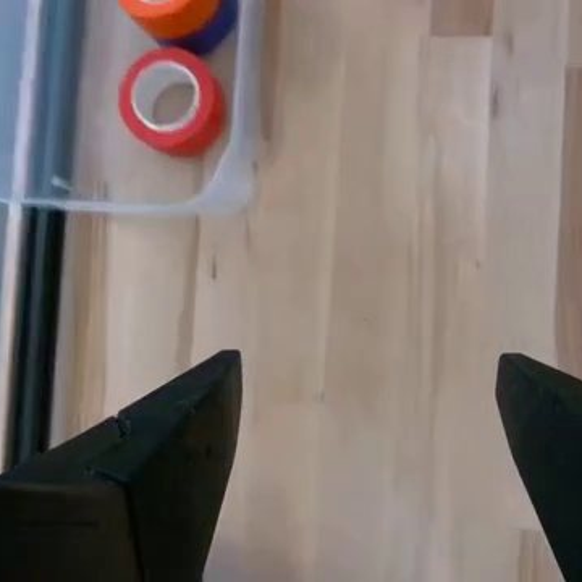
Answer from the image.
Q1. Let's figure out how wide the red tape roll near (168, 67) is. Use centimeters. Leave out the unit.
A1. 6.6

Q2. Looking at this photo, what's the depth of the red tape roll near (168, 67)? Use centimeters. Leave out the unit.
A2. 32.1

